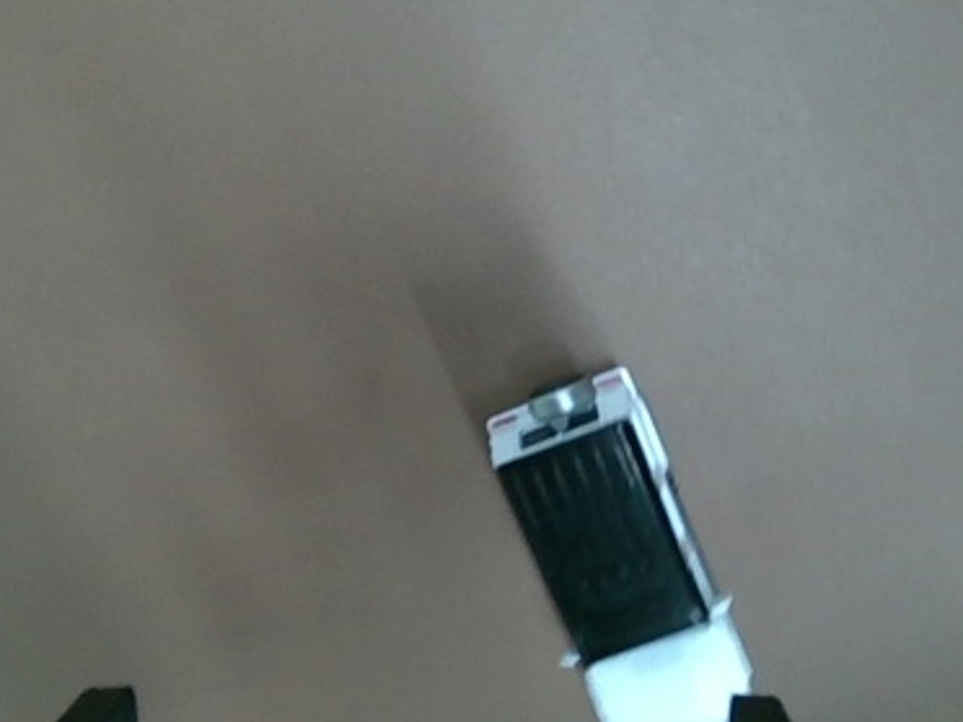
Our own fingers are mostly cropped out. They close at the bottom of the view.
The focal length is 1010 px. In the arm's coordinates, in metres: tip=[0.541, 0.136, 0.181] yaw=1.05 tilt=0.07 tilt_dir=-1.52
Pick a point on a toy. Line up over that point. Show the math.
Toy: at (612, 560)
Going straight down, the gripper lands at: (494, 489)
Gap right in the image ≈ 0.034 m
Gap up in the image ≈ -0.022 m
Image right, in the arm's axes = (cos(yaw), sin(yaw)) = (cos(1.05), sin(1.05)) = (0.498, 0.867)
Image up, in the arm's axes = (-sin(yaw), cos(yaw)) = (-0.867, 0.498)
Move = gap right × image right + gap up × image up = 0.034 × (0.498, 0.867) + (-0.022) × (-0.867, 0.498) = (0.036, 0.019) m
Goal = tip + move = (0.541, 0.136) + (0.036, 0.019) = (0.577, 0.155) m
Distance to move = √(0.036² + 0.019²) = 0.041 m
Already lined up (within 0.02 m)? 0.041 ≥ 0.02, so no
